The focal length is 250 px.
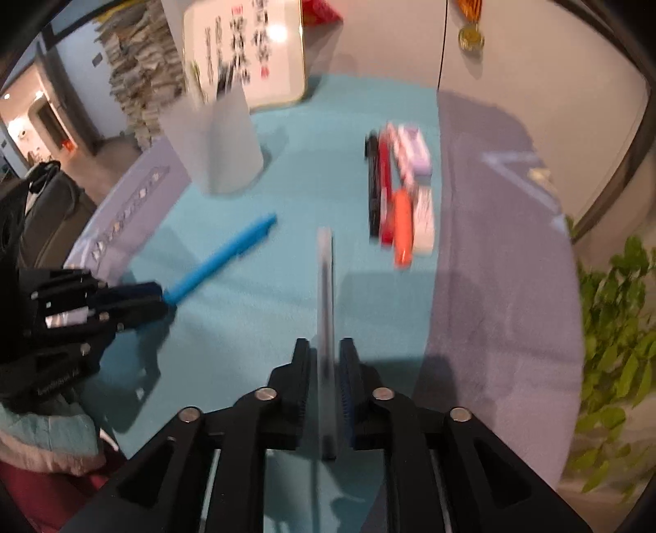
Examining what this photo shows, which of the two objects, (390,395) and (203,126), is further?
(203,126)

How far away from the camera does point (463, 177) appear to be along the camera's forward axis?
202 mm

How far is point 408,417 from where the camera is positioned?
0.06m

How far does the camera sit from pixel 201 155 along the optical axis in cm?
16.9

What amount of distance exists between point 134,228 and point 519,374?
1.207 ft

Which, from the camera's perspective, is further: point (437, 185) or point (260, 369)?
point (437, 185)

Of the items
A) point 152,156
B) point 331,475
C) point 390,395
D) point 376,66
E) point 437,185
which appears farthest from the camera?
point 376,66

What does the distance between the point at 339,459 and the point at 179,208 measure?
0.834 feet

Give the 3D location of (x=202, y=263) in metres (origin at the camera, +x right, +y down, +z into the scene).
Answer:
(-0.097, -0.014, 0.182)

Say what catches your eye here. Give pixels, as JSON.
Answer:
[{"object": "clear pen", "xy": [325, 295]}, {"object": "green plant", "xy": [615, 328]}]

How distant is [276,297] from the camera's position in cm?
16.3

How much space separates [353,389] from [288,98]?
362mm

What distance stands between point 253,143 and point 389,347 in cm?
19.9

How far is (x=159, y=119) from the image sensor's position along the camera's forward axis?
0.14 m

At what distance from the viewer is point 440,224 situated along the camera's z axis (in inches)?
7.03

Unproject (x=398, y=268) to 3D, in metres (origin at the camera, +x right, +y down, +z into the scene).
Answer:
(0.048, -0.008, 0.165)

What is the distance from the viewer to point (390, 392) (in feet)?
0.25

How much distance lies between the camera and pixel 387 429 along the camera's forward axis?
0.214 feet
